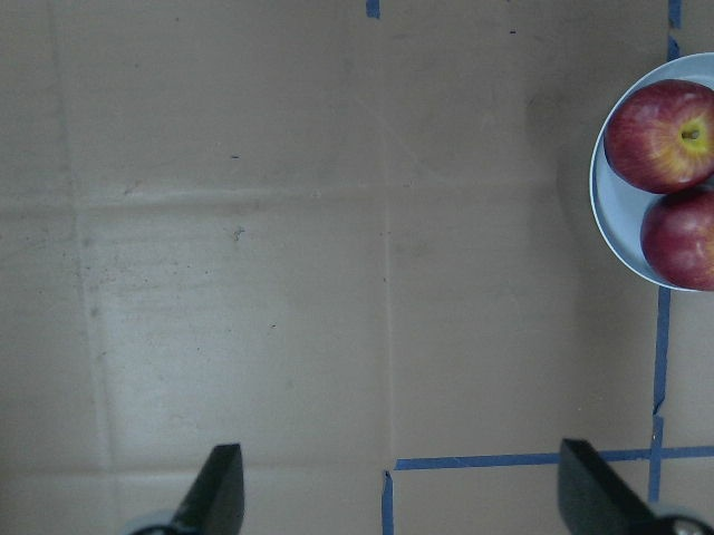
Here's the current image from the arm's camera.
Moving the plate at pixel 620,205 the greatest distance sideways to touch a side border, which border, right or left, would it touch?
Left
Turning the photo 90 degrees so its left edge becomes the bottom, would the apple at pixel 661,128 be below or above the gripper?
Above
Which image half, right or left, should the arm drop a lid in so it is on the other side from the apple?
Left
Would someone who claims the plate at pixel 620,205 lies right of the image centre be mistaken?
No
